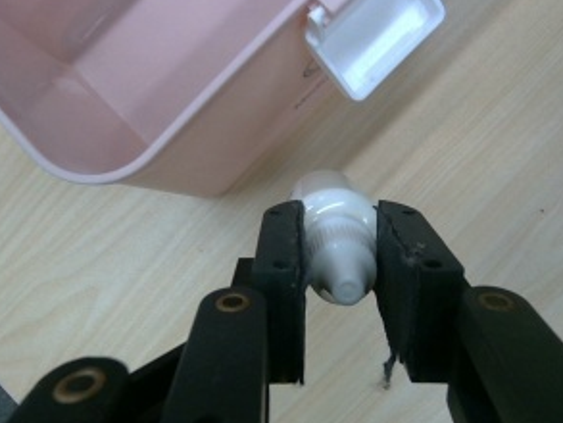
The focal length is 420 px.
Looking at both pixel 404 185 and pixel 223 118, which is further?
pixel 404 185

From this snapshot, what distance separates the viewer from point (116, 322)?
25.8 cm

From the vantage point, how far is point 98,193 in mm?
260

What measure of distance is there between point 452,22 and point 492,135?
72 mm

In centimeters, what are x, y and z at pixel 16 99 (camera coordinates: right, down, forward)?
(-9.2, -3.9, 14.9)

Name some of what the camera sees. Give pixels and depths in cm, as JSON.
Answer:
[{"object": "box", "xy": [187, 62], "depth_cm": 25.6}, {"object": "bottle", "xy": [337, 229], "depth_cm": 9.6}]

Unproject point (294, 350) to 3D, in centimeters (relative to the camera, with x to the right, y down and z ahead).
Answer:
(0.3, 2.5, 7.6)

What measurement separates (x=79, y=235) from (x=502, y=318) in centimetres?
25.3

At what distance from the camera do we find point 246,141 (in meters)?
0.197

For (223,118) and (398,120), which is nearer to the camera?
(223,118)

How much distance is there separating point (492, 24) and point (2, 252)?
0.328 metres

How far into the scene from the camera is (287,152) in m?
0.250

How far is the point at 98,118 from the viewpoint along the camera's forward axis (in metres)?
0.234

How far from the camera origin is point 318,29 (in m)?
0.127

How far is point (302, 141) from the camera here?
0.817 feet

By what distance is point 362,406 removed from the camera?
0.796 feet

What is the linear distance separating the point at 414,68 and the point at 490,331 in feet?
0.710

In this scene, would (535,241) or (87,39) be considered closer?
(535,241)
